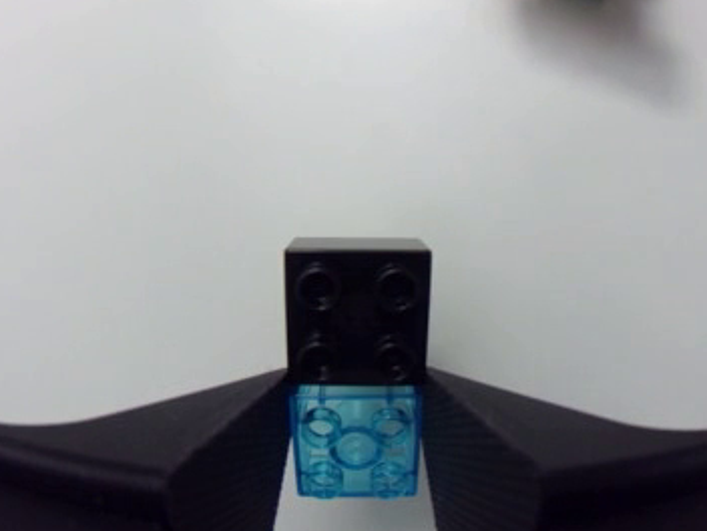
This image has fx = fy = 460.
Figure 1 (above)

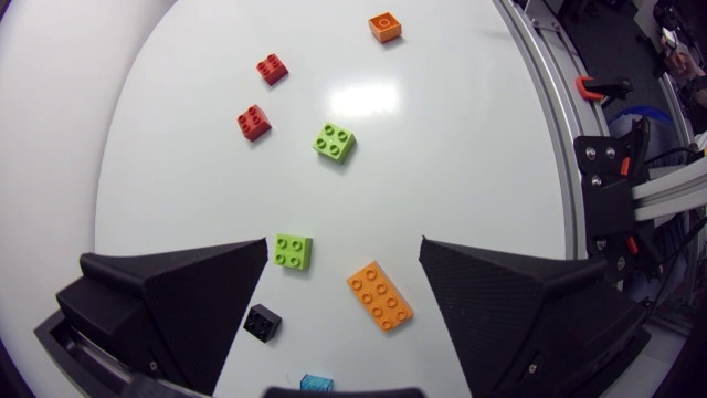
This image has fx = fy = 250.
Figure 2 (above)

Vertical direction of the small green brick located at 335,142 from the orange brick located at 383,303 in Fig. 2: up
